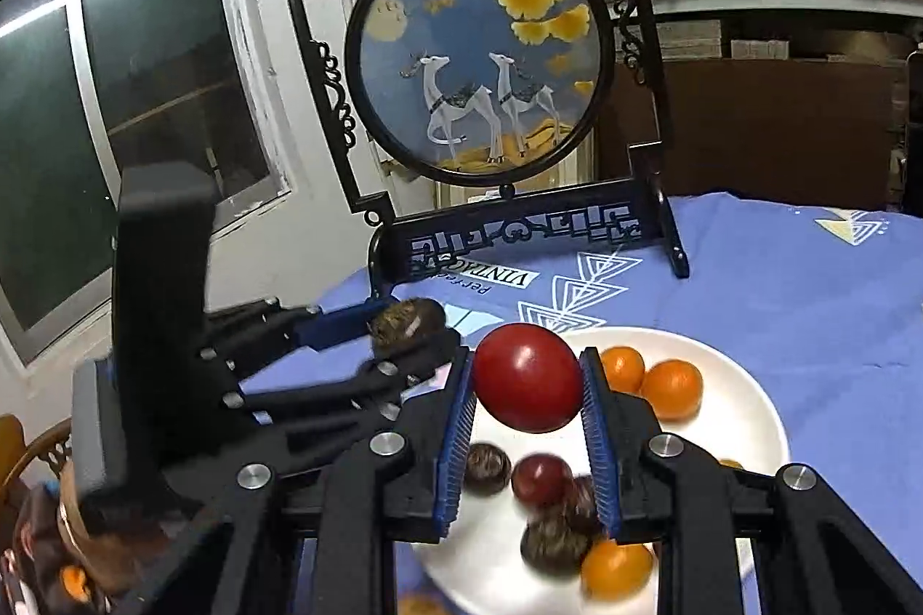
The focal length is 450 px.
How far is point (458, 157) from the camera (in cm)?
50.9
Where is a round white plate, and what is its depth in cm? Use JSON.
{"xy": [736, 409], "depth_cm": 27.7}
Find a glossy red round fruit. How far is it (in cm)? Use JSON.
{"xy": [527, 376], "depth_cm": 10.6}
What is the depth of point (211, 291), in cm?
110.2
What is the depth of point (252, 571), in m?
0.043
